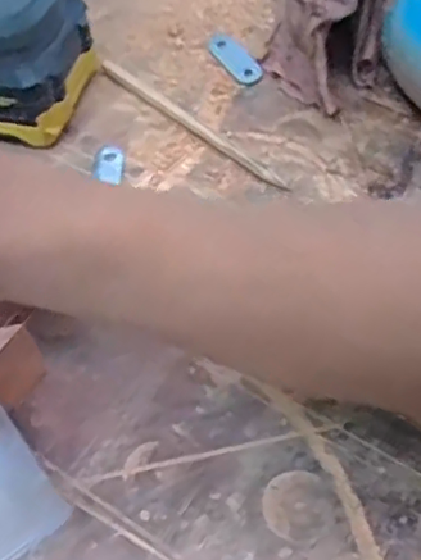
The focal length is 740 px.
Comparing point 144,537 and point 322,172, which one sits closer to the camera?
point 144,537

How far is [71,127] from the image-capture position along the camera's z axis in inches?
16.94

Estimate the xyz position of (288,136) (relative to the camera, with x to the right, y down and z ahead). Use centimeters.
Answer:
(4.3, -7.9, 41.4)

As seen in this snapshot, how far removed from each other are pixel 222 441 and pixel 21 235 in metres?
0.158

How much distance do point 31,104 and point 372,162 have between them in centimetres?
18.4

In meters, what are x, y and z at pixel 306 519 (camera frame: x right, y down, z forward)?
(0.038, 0.096, 0.290)

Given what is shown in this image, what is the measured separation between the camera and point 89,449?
31.2 centimetres

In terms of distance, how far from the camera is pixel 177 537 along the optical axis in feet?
0.946

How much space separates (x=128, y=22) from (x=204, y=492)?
310 millimetres

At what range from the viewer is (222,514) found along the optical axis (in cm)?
29.3

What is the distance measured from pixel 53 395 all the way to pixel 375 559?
151 millimetres

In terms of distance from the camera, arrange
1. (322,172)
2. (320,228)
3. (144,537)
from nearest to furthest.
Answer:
(320,228), (144,537), (322,172)

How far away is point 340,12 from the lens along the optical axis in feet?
1.264

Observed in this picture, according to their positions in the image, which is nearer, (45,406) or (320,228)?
(320,228)

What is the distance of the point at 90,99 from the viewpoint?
0.445 metres

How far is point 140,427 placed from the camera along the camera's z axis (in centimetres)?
31.5

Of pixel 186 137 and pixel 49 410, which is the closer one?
pixel 49 410

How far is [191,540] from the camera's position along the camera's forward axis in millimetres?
288

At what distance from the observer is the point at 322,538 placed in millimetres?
285

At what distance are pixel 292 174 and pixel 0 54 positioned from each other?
160 mm

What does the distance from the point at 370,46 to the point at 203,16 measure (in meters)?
0.120

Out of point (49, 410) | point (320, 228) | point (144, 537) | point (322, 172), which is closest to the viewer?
point (320, 228)

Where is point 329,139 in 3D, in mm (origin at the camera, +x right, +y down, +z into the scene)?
(65, -77, 415)
